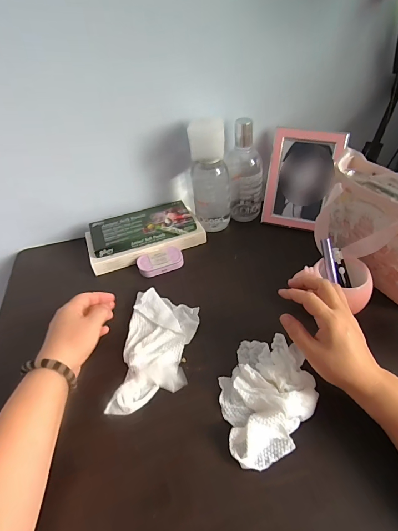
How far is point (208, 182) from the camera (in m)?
0.56
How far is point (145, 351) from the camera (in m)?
0.43
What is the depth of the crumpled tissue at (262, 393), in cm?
37.6
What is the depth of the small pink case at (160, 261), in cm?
56.5
